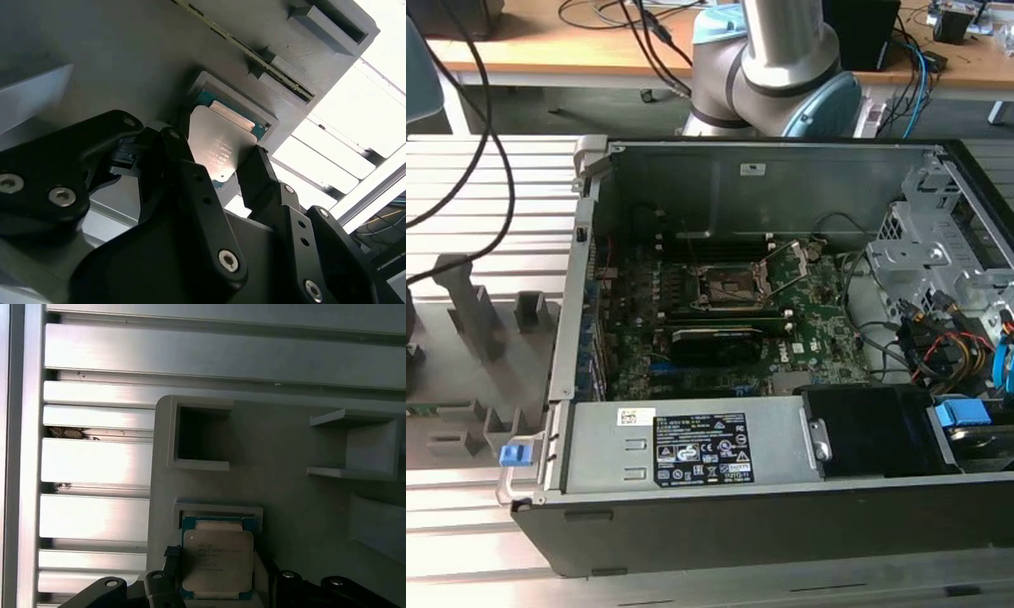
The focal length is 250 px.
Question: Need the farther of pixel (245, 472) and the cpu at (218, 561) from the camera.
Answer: The farther one is pixel (245, 472).

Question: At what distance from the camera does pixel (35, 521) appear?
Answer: Looks like 17.5 centimetres.

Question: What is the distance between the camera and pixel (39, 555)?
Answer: 17.6 centimetres.

